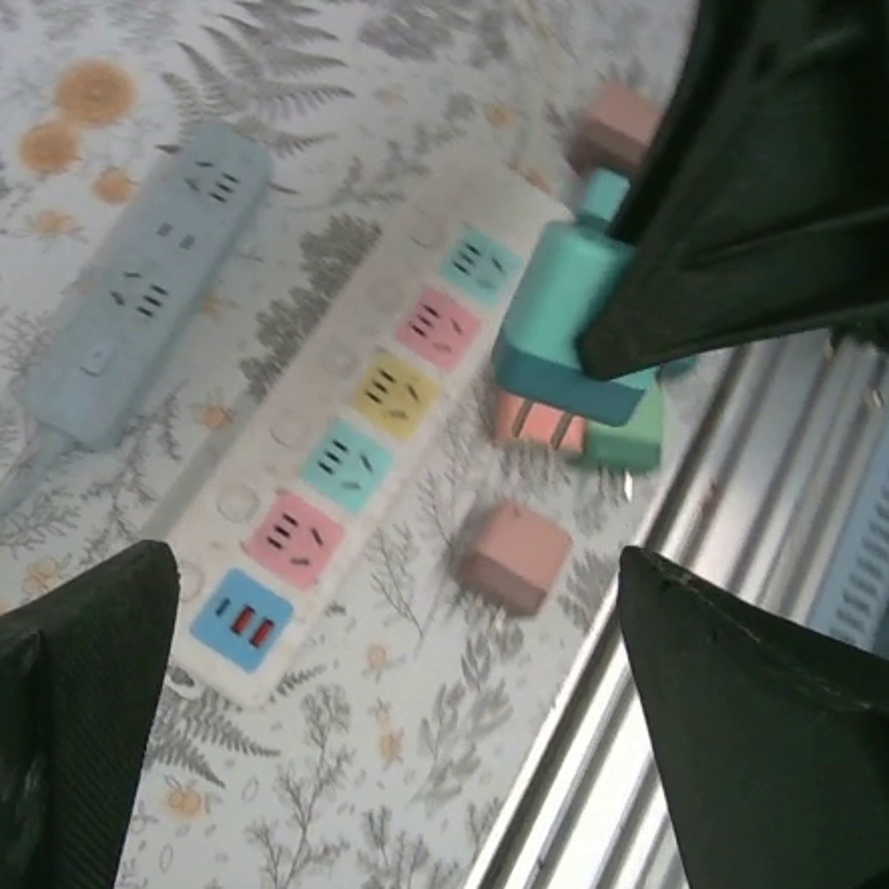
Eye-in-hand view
[request] hey which is nearer the gripper tips, the green block @ (631, 444) or the plug @ (566, 338)?
[reply] The plug
[request] What's the remaining forward stroke to the blue strip @ (143, 277) in centimetres? Round it.
[reply] 23 cm
[request] what's the side-to-side gap from the fingers to the blue strip @ (143, 277)
Measure in centimetres. Round it.
[reply] 12 cm left
